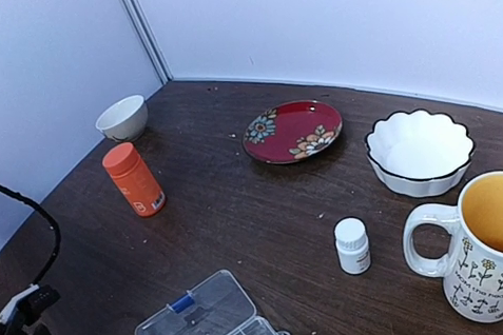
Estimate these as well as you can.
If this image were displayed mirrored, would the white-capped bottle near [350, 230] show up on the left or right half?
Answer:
left
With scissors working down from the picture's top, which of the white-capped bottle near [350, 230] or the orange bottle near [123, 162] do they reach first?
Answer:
the orange bottle
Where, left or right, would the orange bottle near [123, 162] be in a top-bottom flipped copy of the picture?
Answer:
left
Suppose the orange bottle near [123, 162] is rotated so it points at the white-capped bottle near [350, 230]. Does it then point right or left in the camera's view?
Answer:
right
